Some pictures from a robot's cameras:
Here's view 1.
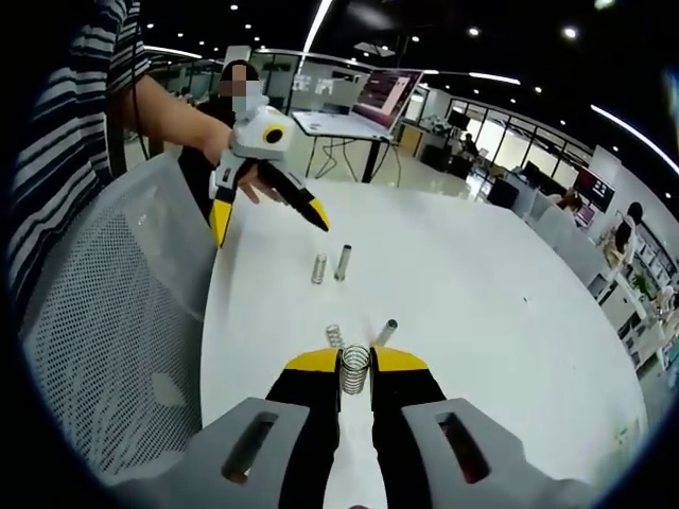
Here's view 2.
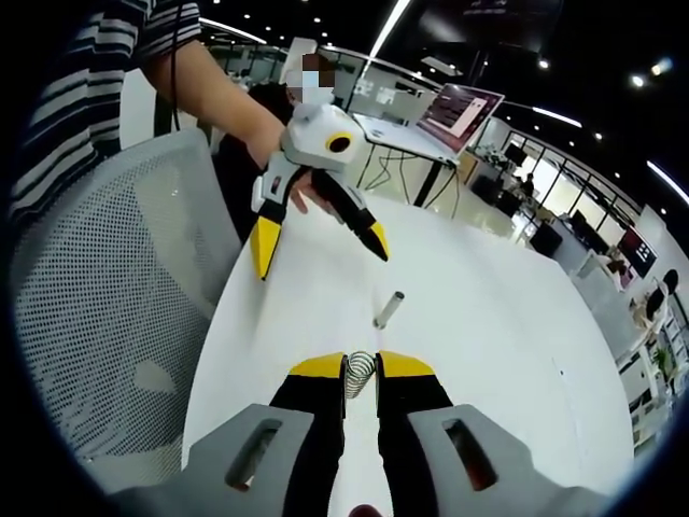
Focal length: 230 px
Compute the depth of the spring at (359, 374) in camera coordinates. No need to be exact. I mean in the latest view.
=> Roughly 117 mm.
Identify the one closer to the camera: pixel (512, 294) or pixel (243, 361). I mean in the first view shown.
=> The nearer one is pixel (243, 361).
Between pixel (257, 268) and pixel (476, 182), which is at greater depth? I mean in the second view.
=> Pixel (476, 182) is the more distant one.
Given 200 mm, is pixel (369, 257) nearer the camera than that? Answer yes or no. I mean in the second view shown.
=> no
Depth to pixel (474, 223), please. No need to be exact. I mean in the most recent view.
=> The depth is 2995 mm.
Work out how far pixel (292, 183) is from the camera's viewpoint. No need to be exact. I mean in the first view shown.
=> That's 292 mm.
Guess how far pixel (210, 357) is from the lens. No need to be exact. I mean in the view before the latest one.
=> Pixel (210, 357) sits about 188 mm away.
